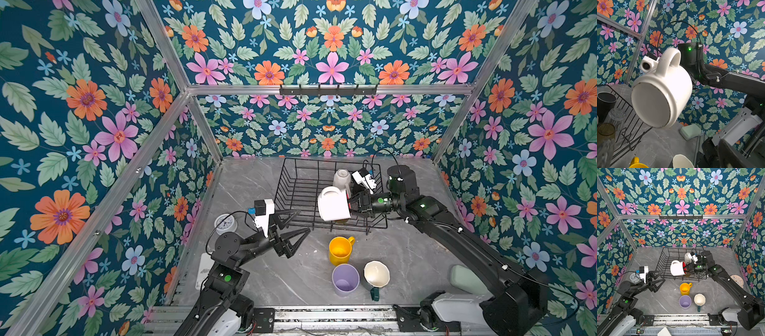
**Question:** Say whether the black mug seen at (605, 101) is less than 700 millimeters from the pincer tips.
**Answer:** Yes.

